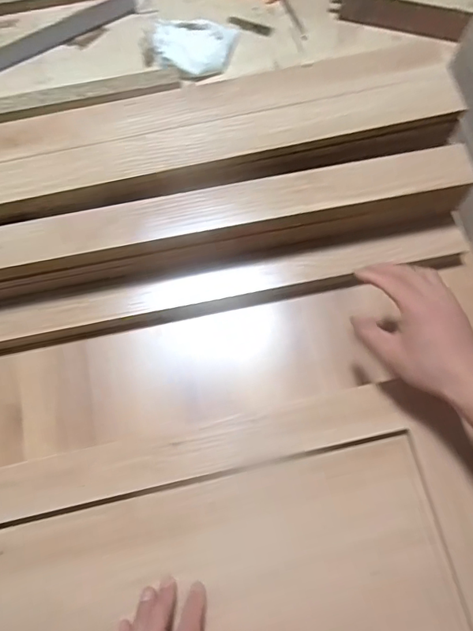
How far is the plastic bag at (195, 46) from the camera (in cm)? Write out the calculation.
Endpoints: (150, 41), (237, 41)
Physical span ≈ 13.5 cm
Apparent span = 237 − 150 = 87 px
Focal length ≈ 450 px
Depth = focal length × physical span ÷ apparent span = 450 × 13.5 ÷ 87 = 69.8 cm
